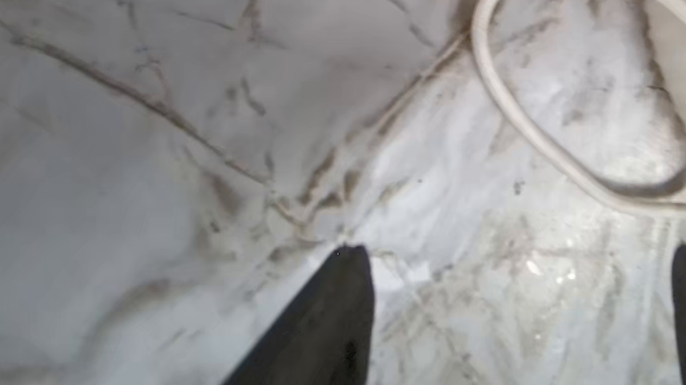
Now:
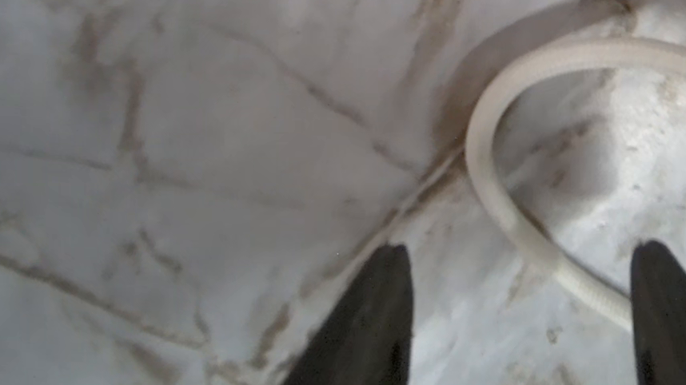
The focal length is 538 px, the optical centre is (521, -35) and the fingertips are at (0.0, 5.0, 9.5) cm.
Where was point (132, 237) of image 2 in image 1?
[235, 84]
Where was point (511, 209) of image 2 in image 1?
[496, 78]
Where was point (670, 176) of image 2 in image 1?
[596, 65]
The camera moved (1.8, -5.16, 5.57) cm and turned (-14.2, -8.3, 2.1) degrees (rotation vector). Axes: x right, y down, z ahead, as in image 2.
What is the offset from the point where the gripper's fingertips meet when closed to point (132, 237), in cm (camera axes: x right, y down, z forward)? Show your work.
Match in image 1: (235, 84)
Lens distortion: small
With the camera's turn undone = (235, 84) rotated by (14.2, 8.3, -2.1) degrees = (336, -46)
Disparity in y = -46 - 237 = -283 px
Pixels from centre = -46 - (-35) = -11 px
Depth = (focal length * move down - pixels from centre * move ahead) / disparity = (538 * (-5.16) - (-11) * 5.57) / (-283) = (-2776.08 - (-61.27)) / (-283) = -2714.81 / (-283) = 9.6 cm
Right of the camera ~ -7.0 cm
Down from the camera ~ 4.5 cm
From the fingertips = (right, down, depth) - fingertips = (-7.0, 4.5, 9.6) - (0.0, 5.0, 9.5) = (-7.0, -0.5, 0.1) cm
If I closed now, would that point be between the fingertips? no
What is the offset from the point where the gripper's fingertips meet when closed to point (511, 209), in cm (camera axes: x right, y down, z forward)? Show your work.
Match in image 1: (496, 78)
Lens distortion: small
With the camera's turn undone = (496, 78) rotated by (14.2, 8.3, -2.1) degrees = (576, -58)
Disparity in y = -58 - 209 = -267 px
Pixels from centre = -58 - (-35) = -23 px
Depth = (focal length * move down - pixels from centre * move ahead) / disparity = (538 * (-5.16) - (-23) * 5.57) / (-267) = (-2776.08 - (-128.11)) / (-267) = -2647.97 / (-267) = 9.9 cm
Right of the camera ~ -0.2 cm
Down from the camera ~ 4.2 cm
From the fingertips = (right, down, depth) - fingertips = (-0.2, 4.2, 9.9) - (0.0, 5.0, 9.5) = (-0.2, -0.8, 0.4) cm
If I closed now, would that point be between the fingertips? maybe
